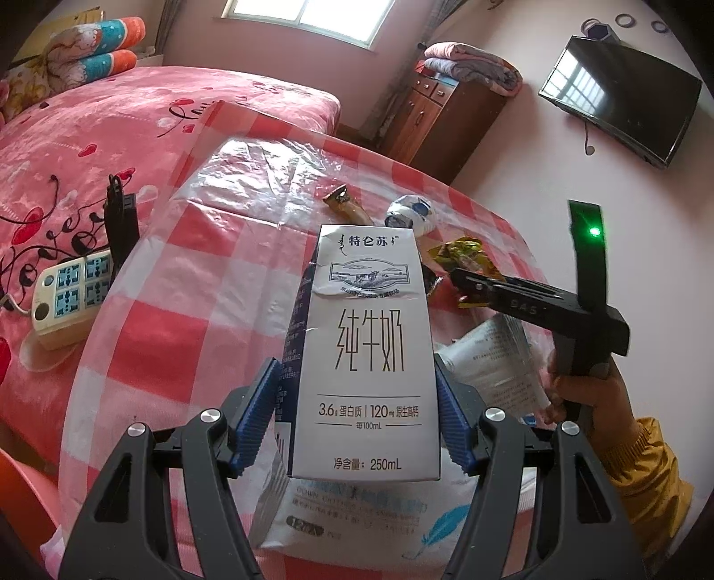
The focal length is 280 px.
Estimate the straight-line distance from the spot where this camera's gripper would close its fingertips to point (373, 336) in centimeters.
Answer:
2.9

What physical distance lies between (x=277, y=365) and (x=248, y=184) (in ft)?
0.70

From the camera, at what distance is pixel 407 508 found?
0.11 m

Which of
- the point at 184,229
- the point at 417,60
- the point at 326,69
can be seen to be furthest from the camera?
the point at 326,69

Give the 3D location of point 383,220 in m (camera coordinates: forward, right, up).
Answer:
(0.306, 0.036, 0.082)

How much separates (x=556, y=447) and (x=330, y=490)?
103 millimetres

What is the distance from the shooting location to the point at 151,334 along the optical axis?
0.13 metres

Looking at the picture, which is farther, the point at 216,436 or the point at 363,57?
the point at 363,57

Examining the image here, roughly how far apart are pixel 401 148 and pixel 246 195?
1696mm

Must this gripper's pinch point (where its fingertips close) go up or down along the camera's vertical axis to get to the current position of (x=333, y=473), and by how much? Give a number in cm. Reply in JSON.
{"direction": "down", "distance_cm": 2.6}

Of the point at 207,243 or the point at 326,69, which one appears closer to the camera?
the point at 207,243

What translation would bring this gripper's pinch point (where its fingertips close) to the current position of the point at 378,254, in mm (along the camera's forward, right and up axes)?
(5, 13, 53)

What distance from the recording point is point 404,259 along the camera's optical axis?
0.439 feet

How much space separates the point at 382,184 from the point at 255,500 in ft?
1.24

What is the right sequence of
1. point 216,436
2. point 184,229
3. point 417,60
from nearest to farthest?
point 216,436 < point 184,229 < point 417,60

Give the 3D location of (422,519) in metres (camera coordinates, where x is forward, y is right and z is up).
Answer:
(0.105, 0.037, -0.122)

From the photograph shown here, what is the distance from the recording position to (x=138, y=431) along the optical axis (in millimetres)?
58

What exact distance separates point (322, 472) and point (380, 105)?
2588mm

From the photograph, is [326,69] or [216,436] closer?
[216,436]

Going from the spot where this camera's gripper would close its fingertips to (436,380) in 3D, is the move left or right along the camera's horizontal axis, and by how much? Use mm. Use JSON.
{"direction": "right", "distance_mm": 33}

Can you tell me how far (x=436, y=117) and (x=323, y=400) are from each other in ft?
5.20

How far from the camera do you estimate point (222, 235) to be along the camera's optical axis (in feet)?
0.66

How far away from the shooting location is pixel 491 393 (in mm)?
164

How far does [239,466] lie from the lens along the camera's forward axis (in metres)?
0.06

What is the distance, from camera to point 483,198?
1.23m

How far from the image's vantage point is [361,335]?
10.9 cm

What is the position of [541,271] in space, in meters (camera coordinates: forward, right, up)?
(0.450, 0.373, 0.040)
